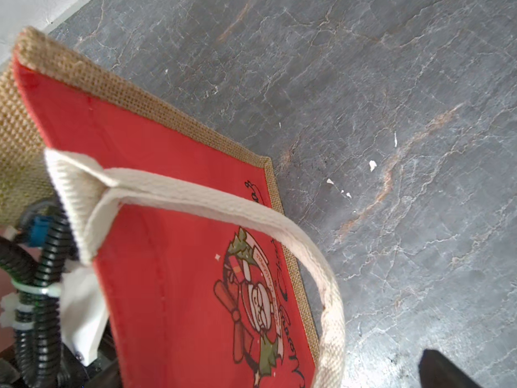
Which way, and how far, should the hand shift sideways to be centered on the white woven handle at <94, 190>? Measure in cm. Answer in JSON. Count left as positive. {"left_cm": 6.0}
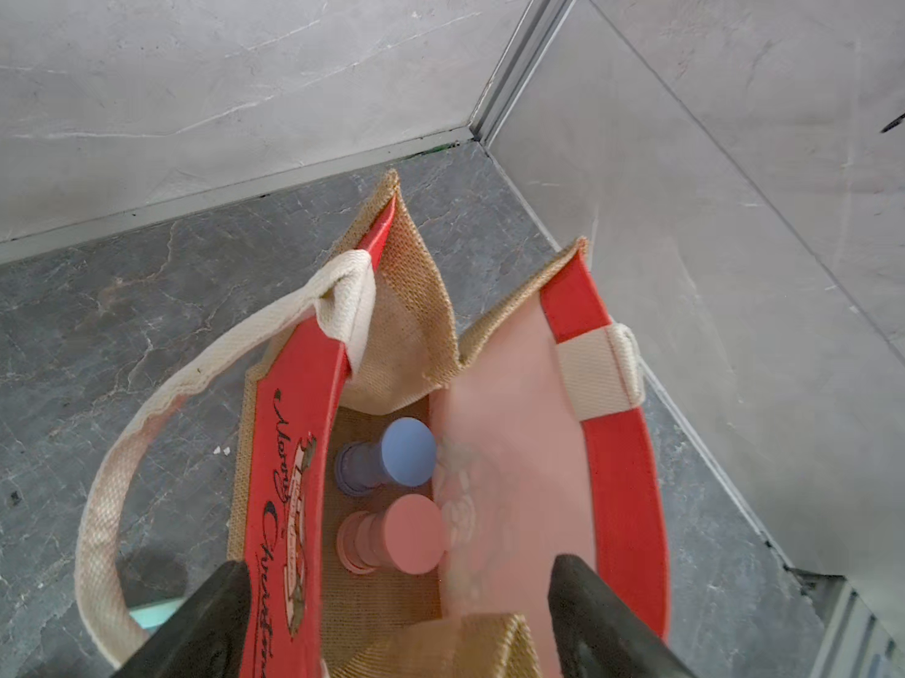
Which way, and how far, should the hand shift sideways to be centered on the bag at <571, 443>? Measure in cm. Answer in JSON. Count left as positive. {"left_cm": -8.5}
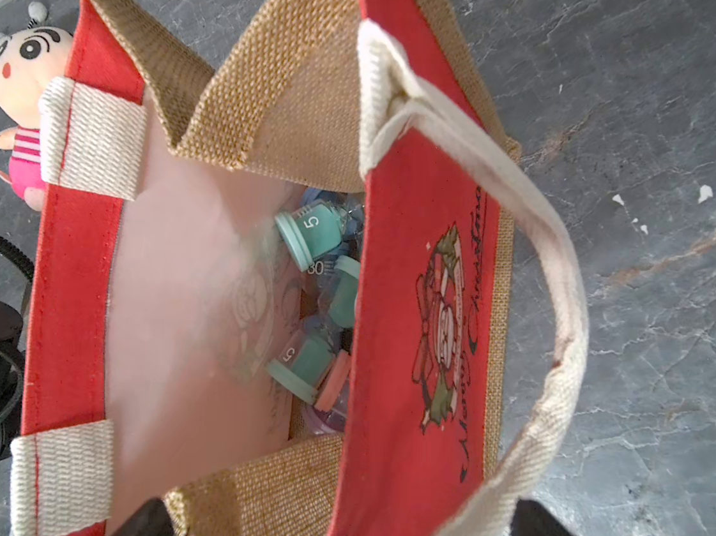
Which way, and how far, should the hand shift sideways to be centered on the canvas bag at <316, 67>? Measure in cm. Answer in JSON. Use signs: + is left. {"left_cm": 1.4}
